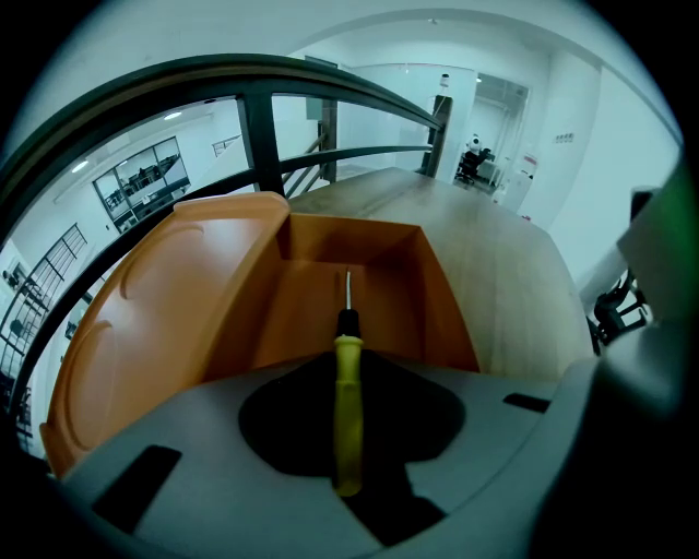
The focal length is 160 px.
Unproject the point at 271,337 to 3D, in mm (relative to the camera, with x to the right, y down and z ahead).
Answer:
(-58, 49, 115)

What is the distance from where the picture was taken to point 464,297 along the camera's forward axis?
14.9cm

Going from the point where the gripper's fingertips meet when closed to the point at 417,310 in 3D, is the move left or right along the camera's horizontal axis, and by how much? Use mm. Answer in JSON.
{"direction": "right", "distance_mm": 52}

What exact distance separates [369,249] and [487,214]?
0.370 meters

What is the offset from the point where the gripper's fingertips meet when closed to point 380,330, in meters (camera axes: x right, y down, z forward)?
(0.019, -0.008, 0.016)

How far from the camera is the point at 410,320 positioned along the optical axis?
13.2 cm

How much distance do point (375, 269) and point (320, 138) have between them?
2432mm

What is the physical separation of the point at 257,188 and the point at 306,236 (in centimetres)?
27.2

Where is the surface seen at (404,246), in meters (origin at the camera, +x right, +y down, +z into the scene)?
(0.056, -0.027, 0.152)

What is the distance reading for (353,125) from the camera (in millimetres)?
2872

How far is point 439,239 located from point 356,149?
457 mm

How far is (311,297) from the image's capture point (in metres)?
0.142

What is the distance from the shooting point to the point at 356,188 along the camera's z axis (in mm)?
339

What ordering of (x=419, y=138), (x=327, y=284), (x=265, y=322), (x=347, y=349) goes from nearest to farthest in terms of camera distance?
(x=347, y=349), (x=265, y=322), (x=327, y=284), (x=419, y=138)

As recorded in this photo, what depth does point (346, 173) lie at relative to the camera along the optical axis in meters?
3.140

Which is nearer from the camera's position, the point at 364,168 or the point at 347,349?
the point at 347,349

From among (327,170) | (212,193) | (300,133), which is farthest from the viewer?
(327,170)

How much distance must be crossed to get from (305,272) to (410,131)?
3.769 meters

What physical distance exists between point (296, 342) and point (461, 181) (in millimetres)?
5219

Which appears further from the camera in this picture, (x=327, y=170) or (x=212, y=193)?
(x=327, y=170)

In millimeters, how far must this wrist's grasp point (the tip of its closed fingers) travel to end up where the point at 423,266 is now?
84

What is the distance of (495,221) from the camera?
291mm

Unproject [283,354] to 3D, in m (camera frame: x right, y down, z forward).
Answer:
(-0.046, 0.059, 0.108)

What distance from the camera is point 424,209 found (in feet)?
0.933

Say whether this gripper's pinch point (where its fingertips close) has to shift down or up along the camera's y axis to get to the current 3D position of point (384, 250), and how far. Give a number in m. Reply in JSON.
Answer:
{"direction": "up", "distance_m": 0.076}

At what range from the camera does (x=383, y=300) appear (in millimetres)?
144

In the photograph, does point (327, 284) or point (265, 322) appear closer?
point (265, 322)
